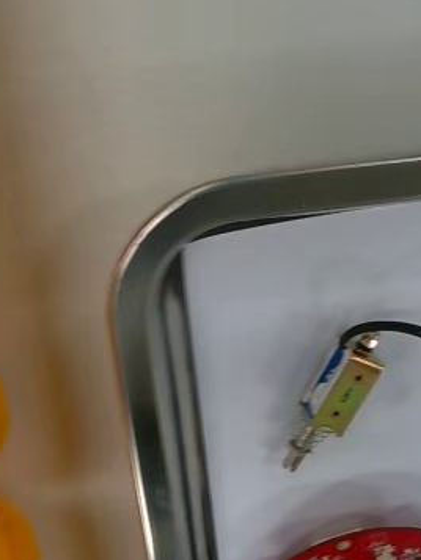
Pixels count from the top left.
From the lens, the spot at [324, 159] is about 8.0 in away.
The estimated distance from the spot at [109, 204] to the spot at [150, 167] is 0.7 in.
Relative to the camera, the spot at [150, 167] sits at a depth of 7.7 in.
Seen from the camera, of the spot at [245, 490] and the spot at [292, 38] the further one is the spot at [245, 490].
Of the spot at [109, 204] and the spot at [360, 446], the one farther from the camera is the spot at [360, 446].
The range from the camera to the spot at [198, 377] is 8.6 in.
